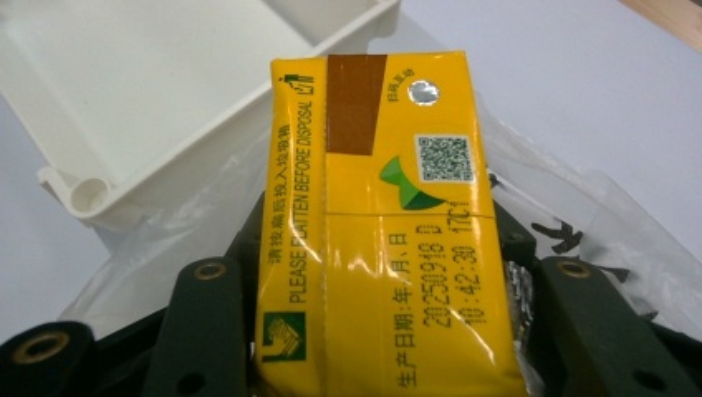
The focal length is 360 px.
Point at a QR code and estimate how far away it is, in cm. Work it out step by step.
Position in the image: (442, 149)
Edges: (418, 158), (469, 158)
Size in the image = 469 - 418 = 51 px
True size ≈ 1.1 cm
Distance = focal length × true size / size in the image = 360 × 1.1 / 51 = 7.8 cm
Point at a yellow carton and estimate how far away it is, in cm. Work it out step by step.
Position in the image: (383, 315)
Edges: (264, 226), (494, 223)
Size in the image = √((494 - 264)² + (226 - 223)²) = 230 px
True size ≈ 4.6 cm
Distance = focal length × true size / size in the image = 360 × 4.6 / 230 = 7.2 cm
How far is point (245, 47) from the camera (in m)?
0.27
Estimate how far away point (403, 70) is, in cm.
8.6
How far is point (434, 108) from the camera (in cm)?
8.2
